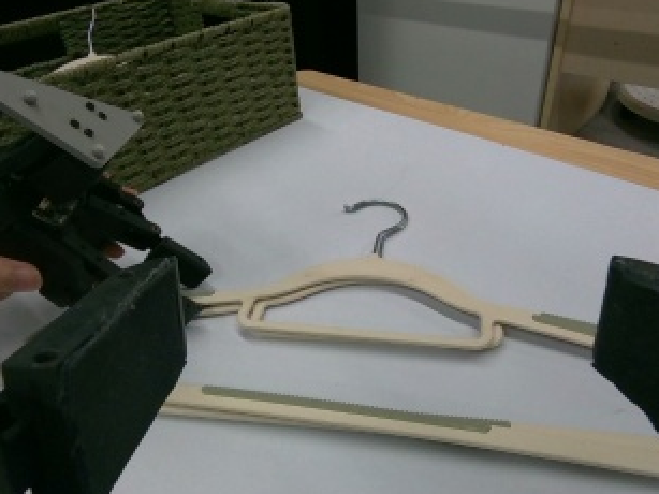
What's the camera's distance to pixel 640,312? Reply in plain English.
From the viewpoint of this photo, pixel 640,312 is 8.1 centimeters away.
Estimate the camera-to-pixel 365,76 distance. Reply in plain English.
Pixel 365,76 has a depth from the camera of 175.5 centimeters.
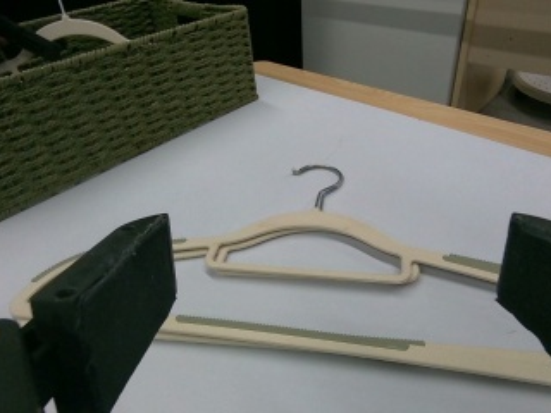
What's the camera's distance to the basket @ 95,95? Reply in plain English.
From the viewpoint of this photo, the basket @ 95,95 is 39.4 centimeters away.
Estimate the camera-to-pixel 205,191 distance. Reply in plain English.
Pixel 205,191 has a depth from the camera of 37.7 centimeters.
